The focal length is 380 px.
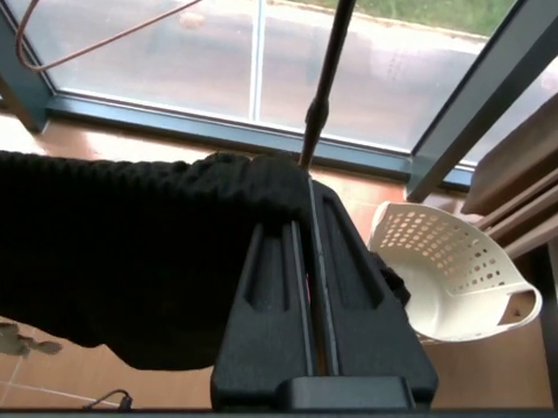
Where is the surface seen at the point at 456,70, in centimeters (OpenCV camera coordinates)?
(54.6, -42.9, 116.5)

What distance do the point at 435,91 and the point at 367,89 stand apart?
21.8 cm

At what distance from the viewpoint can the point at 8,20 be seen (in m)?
1.199

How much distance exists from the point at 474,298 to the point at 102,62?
59.08 inches

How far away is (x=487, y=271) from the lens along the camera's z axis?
113.8 cm

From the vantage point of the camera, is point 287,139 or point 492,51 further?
point 287,139

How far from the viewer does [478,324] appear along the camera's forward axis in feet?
3.552

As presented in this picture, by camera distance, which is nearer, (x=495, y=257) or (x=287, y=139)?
(x=495, y=257)

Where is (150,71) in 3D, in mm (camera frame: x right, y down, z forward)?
(-470, -504, 1362)

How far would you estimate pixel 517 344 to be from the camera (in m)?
1.353

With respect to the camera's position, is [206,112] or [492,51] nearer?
[492,51]

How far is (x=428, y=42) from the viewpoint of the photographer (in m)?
1.098

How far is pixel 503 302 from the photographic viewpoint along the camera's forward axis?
1053 mm

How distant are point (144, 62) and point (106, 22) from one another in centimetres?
17.3

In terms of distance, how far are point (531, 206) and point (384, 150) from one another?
0.577 metres

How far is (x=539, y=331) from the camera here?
4.537 feet

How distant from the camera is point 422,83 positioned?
1.230 metres

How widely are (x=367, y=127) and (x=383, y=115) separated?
3.36 inches

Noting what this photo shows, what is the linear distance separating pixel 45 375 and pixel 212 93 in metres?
1.075

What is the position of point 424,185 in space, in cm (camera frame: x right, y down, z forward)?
(54.1, -8.8, 140.5)

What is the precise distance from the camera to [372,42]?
1127mm
